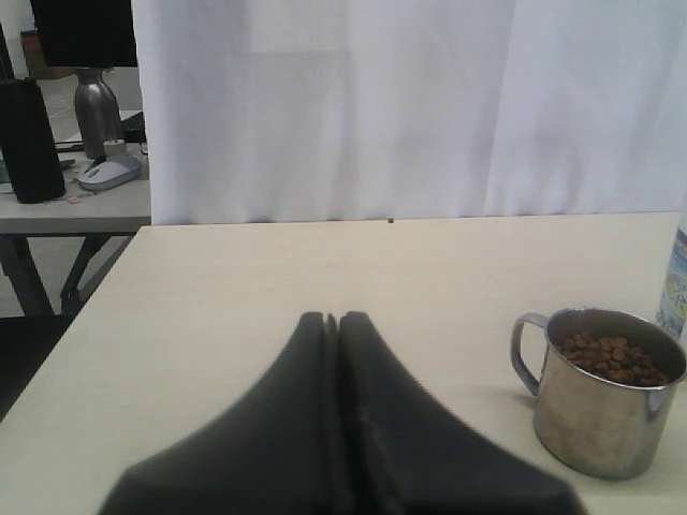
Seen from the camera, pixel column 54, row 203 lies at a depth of 89 centimeters.
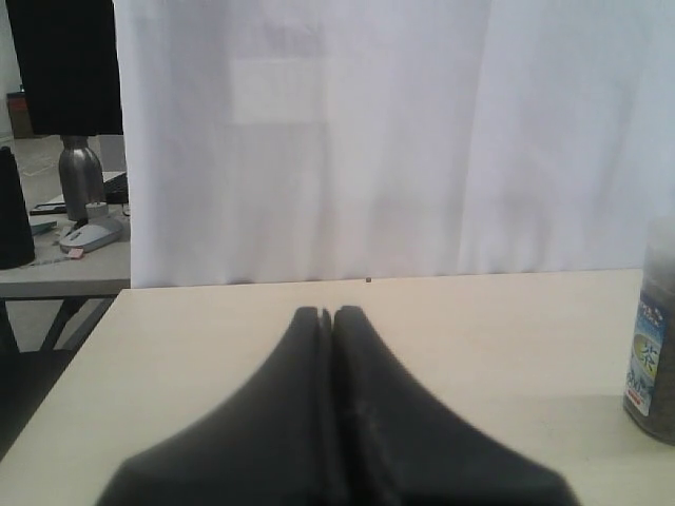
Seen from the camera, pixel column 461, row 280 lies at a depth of 76 centimeters.
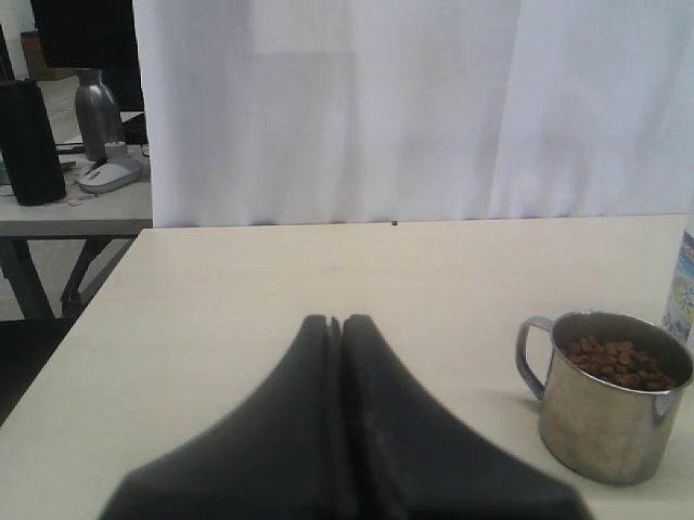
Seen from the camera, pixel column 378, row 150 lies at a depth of 69 centimeters.
